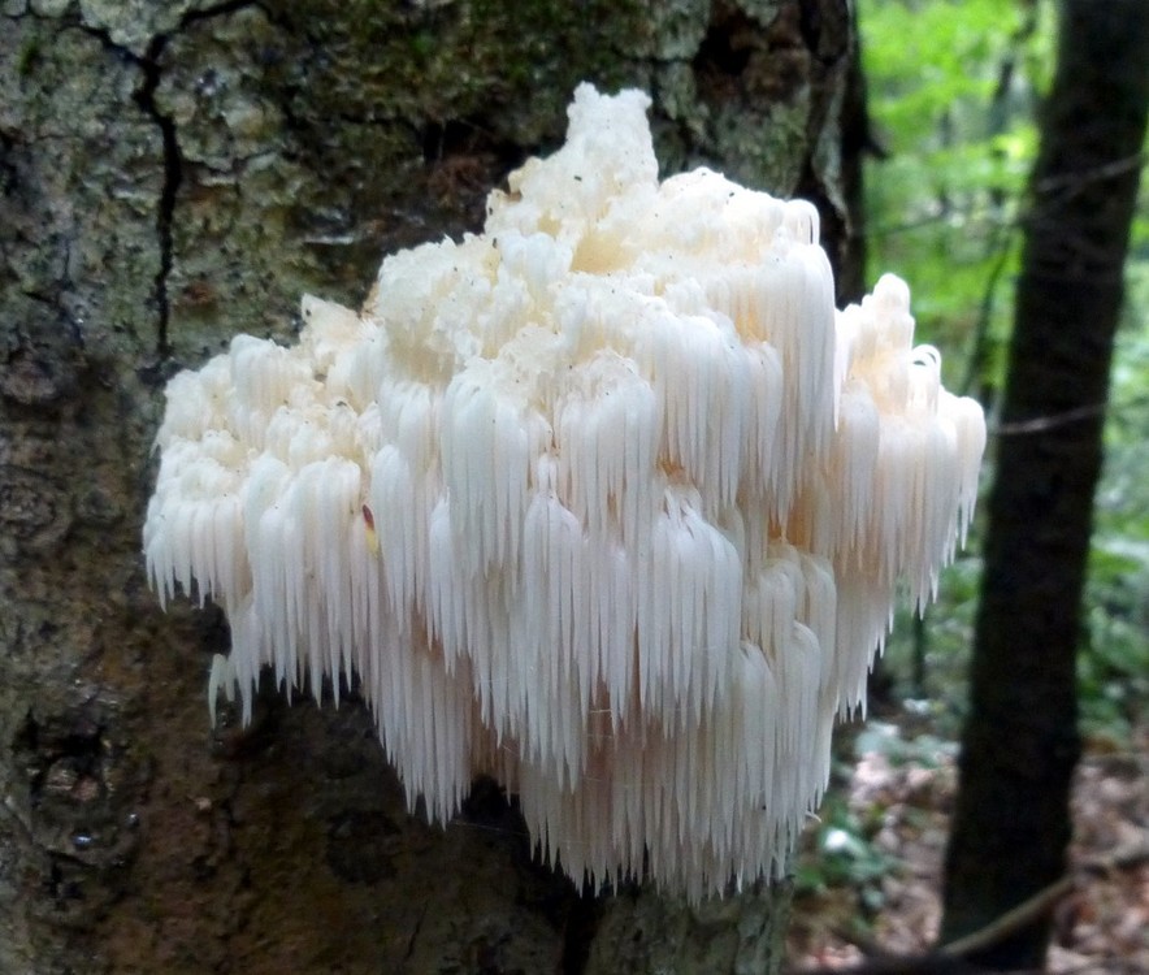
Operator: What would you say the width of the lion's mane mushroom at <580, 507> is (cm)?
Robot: Around 23.5 cm.
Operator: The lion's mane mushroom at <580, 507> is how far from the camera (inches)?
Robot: Around 17.0 in.
